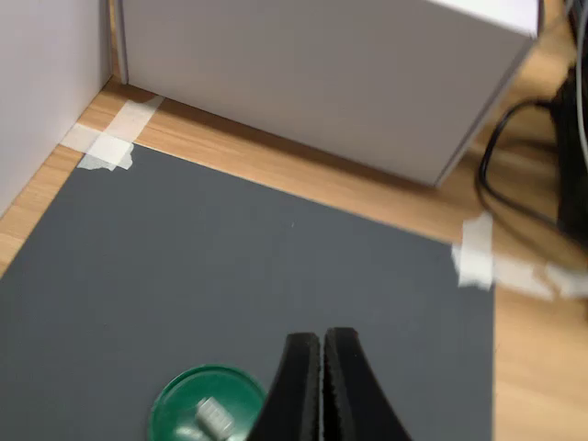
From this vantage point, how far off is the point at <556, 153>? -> Roughly 61.0 centimeters.
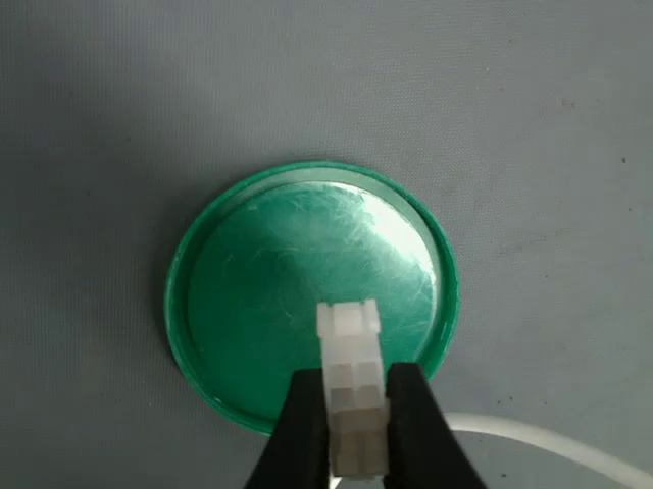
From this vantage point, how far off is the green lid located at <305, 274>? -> Roughly 17.7 centimeters.
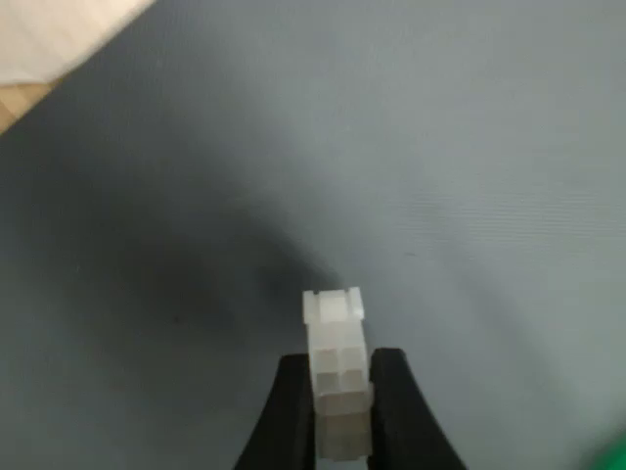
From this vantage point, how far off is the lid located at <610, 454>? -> Roughly 14.7 centimeters.
